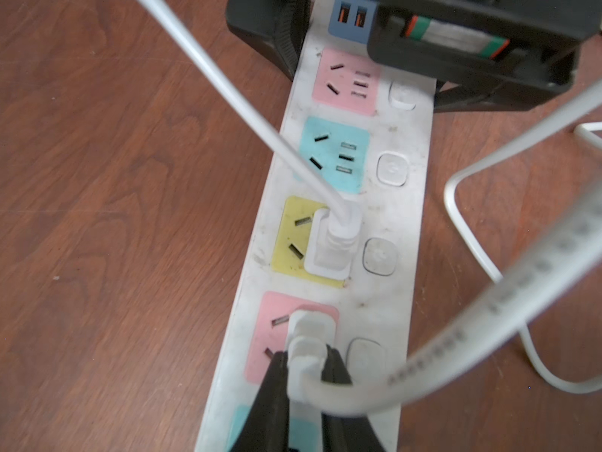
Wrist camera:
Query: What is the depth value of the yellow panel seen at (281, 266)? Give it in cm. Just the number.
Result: 11.1
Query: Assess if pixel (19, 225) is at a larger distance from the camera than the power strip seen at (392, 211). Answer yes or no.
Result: yes
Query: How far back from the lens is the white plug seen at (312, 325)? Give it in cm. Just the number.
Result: 9.9
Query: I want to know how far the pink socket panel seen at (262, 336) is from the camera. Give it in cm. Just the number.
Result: 10.5
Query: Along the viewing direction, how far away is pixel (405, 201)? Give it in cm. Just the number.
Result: 11.8
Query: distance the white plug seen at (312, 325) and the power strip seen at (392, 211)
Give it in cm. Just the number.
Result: 6.0
